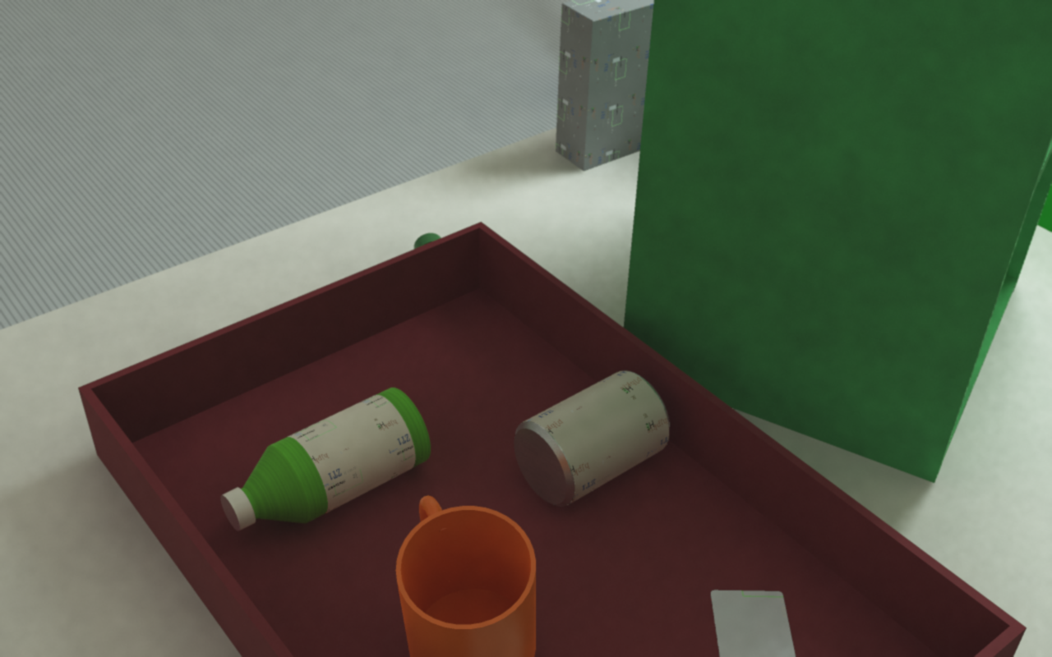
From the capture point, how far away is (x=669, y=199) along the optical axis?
0.969m

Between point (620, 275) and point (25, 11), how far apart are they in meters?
3.095

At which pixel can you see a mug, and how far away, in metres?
(467, 584), 0.836 metres

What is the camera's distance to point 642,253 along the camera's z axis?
101.4 centimetres

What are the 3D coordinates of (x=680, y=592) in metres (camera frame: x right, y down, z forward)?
(0.116, 0.198, 0.893)

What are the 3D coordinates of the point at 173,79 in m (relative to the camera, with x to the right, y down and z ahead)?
(-0.988, -0.698, 3.342)

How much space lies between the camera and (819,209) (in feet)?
2.967

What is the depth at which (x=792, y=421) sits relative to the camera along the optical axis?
103.2 centimetres

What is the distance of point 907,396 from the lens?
37.69 inches

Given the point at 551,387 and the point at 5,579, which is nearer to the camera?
the point at 5,579

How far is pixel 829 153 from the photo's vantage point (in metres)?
0.875

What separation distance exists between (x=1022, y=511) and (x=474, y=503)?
445mm

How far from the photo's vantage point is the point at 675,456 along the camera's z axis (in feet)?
3.298

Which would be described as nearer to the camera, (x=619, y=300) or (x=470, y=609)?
(x=470, y=609)

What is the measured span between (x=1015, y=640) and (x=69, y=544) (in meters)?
0.688

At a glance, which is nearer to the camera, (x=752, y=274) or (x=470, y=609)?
(x=470, y=609)

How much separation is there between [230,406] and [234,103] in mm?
2359

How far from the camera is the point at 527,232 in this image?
1.269 meters
